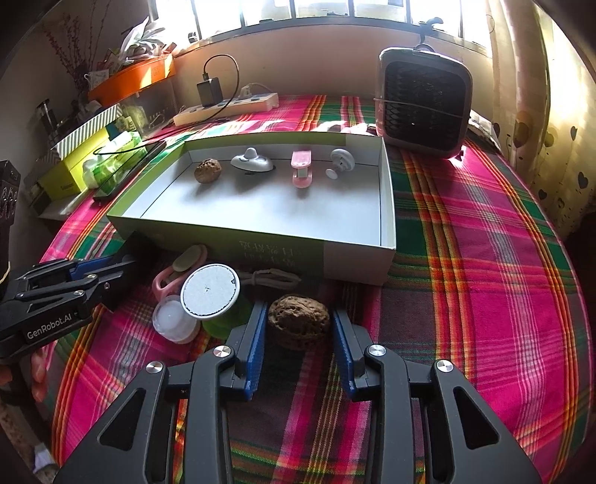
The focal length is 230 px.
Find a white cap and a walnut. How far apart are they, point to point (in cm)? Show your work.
White cap: at (172, 323), depth ≈ 11.5 cm
Walnut: at (298, 321), depth ≈ 10.3 cm
Difference across the image ≈ 7.4 cm
Depth difference = 11.5 − 10.3 = 1.2 cm
Distance = √(difference across the image² + depth difference²) = √(7.4² + 1.2²) = 7.5 cm
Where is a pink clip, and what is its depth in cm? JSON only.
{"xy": [301, 158], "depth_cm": 19.4}
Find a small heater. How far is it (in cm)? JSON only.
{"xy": [423, 101], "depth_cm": 18.4}
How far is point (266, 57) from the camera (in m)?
0.429
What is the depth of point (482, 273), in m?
0.129
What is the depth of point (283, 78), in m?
0.468
